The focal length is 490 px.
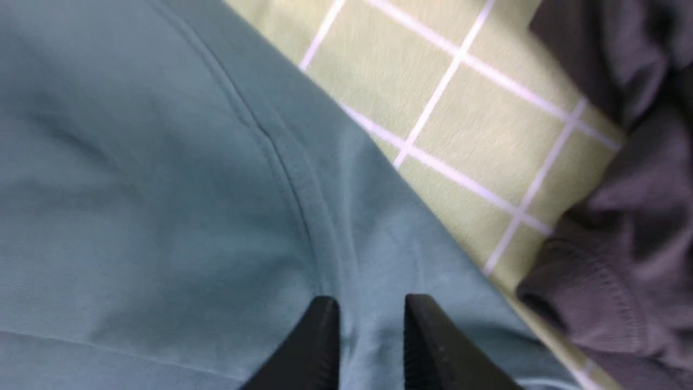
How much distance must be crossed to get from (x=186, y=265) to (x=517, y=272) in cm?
11.6

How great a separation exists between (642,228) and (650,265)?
12 millimetres

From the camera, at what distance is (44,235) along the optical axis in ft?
0.554

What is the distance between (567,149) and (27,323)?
193 millimetres

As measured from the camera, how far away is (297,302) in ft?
0.565

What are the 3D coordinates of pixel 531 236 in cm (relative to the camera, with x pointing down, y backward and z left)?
(1.1, -17.2, -6.1)

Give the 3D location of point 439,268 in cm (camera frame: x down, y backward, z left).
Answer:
(2.3, -17.2, -2.9)

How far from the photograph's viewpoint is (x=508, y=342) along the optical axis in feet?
0.571

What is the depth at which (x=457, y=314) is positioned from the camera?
6.83 inches

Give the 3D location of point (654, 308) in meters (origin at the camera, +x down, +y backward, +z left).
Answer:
(0.034, -0.160, -0.097)

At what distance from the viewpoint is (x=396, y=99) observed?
6.77 inches

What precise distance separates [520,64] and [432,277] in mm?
81

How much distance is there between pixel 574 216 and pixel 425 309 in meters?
0.093

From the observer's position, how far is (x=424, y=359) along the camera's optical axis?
9.2cm

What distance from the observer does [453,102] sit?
0.172 m

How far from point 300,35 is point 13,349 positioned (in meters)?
0.144

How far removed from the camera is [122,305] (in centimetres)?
17.0

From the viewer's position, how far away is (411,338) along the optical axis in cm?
10.5
